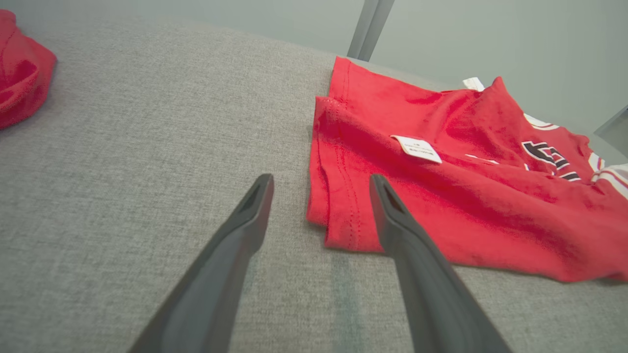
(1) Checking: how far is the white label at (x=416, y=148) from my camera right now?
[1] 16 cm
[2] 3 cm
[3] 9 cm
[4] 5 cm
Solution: [1] 16 cm
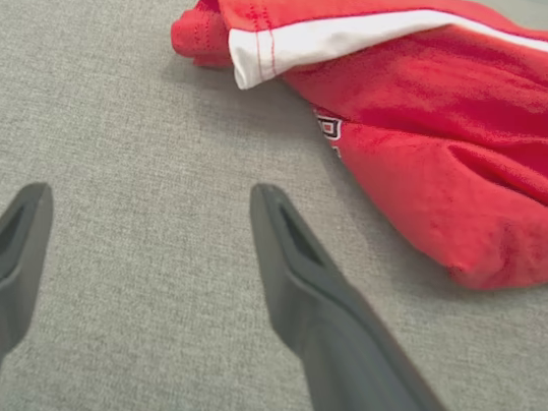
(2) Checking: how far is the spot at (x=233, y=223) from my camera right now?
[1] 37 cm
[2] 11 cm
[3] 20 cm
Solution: [3] 20 cm
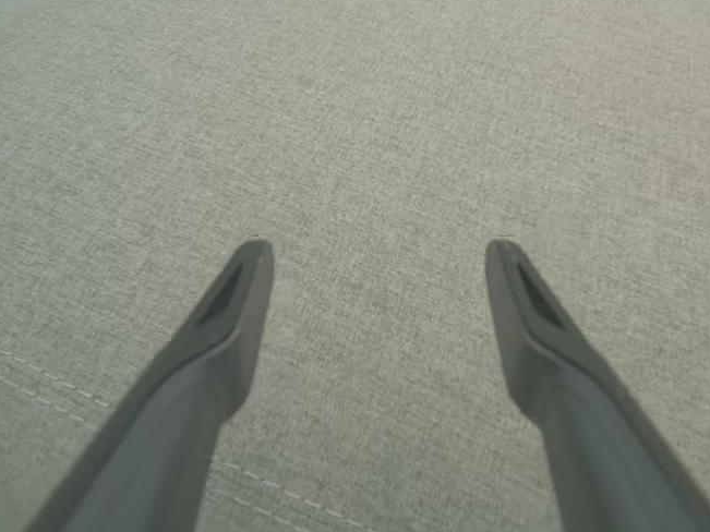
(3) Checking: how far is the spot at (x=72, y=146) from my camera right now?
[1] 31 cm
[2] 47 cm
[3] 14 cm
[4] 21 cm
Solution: [4] 21 cm
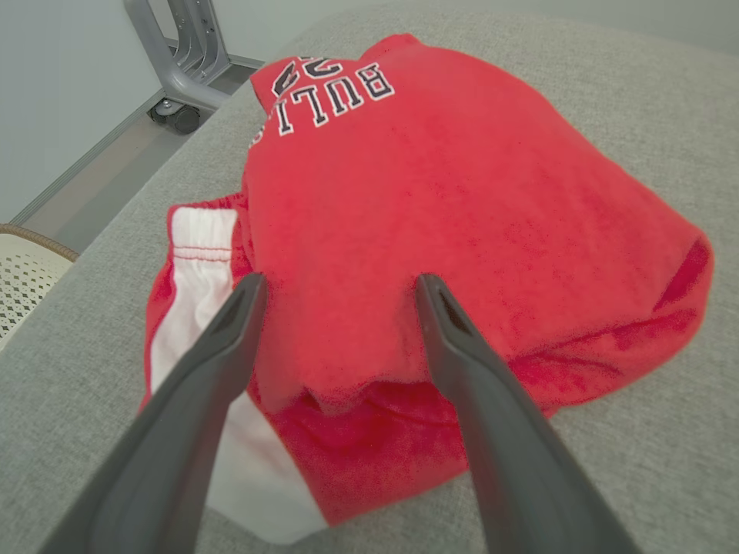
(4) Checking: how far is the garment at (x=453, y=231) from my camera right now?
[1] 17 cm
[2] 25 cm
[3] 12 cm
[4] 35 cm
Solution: [3] 12 cm
